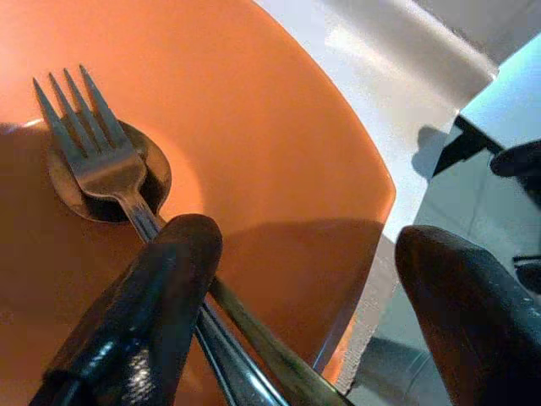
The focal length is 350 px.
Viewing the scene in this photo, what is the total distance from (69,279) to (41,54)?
89 millimetres

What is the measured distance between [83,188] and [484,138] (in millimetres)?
432

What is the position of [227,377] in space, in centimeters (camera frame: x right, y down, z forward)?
(-1.0, 3.8, 7.5)

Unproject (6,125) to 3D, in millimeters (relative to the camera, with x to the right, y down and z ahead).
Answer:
(-108, -31, 137)

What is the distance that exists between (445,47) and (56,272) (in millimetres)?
265

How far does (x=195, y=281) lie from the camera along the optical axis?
75mm

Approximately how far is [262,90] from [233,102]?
1.4cm

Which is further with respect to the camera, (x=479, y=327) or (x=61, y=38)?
(x=61, y=38)

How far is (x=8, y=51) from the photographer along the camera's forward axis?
0.423ft

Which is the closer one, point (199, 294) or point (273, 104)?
point (199, 294)

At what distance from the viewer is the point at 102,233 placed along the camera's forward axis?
0.453 ft

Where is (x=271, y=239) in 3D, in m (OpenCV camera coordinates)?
(-0.001, 0.014, 0.135)

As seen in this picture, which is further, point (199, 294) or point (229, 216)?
point (229, 216)

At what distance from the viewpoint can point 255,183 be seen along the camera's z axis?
147mm

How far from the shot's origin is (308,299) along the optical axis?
0.110 metres

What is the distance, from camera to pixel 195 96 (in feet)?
0.501

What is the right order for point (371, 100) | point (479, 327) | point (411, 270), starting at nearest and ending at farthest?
point (479, 327) < point (411, 270) < point (371, 100)

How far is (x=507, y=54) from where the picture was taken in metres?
0.231

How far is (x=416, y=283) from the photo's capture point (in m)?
0.089

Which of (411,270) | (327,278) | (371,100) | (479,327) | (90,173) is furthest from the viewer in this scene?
(371,100)

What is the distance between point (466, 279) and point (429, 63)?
22.5 centimetres

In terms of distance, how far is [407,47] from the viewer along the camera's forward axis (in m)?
0.247

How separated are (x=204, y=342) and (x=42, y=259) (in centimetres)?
8.7
